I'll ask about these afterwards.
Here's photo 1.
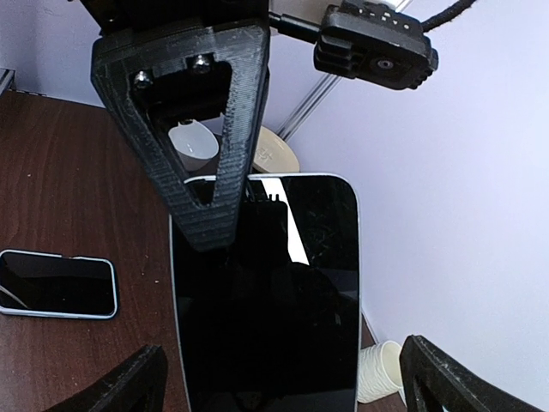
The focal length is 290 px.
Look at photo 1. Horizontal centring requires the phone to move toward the right.
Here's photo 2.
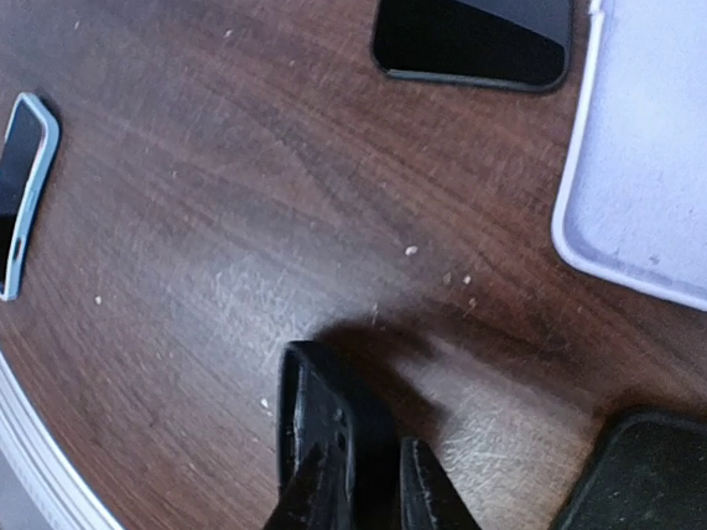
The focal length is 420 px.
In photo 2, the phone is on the right.
